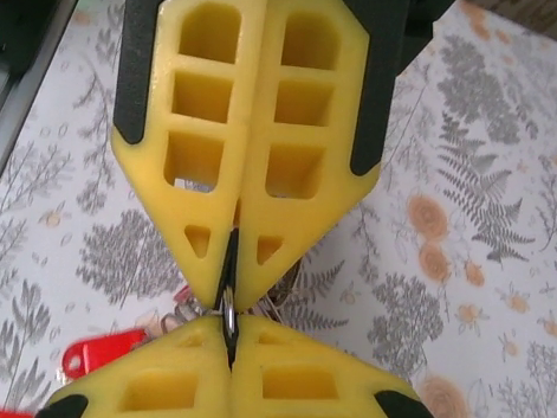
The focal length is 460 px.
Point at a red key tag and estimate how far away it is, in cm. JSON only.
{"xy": [84, 357], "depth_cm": 24.1}
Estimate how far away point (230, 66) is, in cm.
8.4
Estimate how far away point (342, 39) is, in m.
0.085
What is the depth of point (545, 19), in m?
0.713
